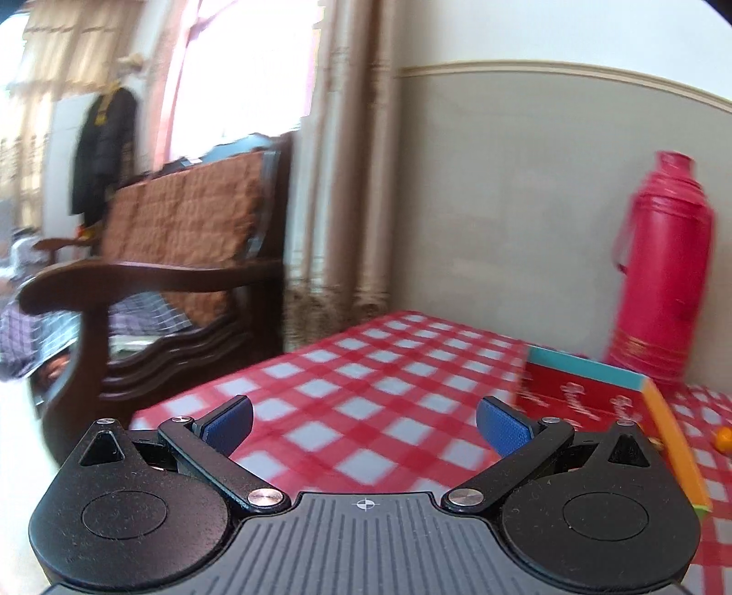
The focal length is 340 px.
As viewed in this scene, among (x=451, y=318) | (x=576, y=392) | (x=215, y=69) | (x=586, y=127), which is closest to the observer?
(x=576, y=392)

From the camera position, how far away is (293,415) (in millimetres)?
292

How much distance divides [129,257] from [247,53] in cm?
96.4

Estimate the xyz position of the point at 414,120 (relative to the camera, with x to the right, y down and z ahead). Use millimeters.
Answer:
(104, -416, 633)

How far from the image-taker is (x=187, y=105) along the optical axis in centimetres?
128.1

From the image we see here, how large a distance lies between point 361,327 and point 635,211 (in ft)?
1.52

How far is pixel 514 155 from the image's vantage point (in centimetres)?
53.6

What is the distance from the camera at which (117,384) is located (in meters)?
0.48

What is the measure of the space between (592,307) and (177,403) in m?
0.62

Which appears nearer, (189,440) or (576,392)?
(189,440)

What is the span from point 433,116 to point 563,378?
55.8 centimetres

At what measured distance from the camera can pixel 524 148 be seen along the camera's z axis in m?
0.52

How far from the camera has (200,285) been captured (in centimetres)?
56.5

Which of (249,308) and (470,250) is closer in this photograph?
(470,250)

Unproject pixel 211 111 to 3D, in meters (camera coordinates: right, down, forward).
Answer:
(-0.666, -0.890, 1.175)

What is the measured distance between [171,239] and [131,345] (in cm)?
49.1

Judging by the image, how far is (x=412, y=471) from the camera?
23.5 centimetres

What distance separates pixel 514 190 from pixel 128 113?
205.4 centimetres

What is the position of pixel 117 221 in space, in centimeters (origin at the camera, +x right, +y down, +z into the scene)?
(-126.0, -48.8, 135.9)

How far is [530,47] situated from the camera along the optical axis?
0.46m

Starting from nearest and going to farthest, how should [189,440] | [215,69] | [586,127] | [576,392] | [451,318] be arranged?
[189,440], [576,392], [586,127], [451,318], [215,69]

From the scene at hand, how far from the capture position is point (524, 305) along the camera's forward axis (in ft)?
1.89
